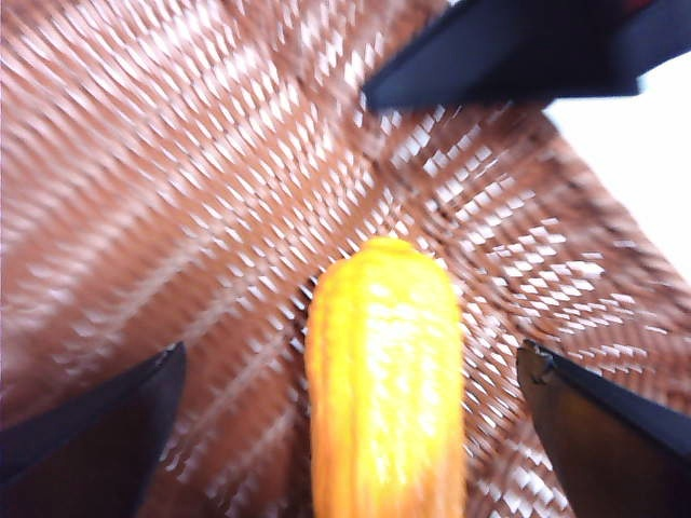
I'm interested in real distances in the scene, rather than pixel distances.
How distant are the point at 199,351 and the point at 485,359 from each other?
104 mm

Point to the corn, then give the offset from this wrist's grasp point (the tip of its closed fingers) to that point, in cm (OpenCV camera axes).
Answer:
(385, 378), offset (0.8, 0.3, -1.1)

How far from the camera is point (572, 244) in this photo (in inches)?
7.17

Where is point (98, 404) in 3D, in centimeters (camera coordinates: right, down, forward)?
(-4.2, 2.4, 8.1)

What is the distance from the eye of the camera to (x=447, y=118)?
0.179 metres

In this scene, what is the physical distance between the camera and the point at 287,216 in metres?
0.173

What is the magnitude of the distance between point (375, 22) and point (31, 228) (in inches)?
5.29

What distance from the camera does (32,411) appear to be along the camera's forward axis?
0.128 m

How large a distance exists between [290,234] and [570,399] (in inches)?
4.24

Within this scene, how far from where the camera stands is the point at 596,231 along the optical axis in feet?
0.581

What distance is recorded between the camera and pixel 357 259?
0.140m

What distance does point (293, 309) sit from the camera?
0.168 meters

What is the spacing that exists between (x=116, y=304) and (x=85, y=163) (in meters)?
0.051

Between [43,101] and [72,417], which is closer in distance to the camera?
[72,417]

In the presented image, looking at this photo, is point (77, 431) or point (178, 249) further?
point (178, 249)

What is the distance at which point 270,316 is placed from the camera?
0.538 ft

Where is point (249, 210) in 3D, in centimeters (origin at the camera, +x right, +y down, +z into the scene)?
(-3.6, -1.7, 17.1)

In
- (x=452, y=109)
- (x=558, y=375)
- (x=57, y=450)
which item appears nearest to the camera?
(x=57, y=450)
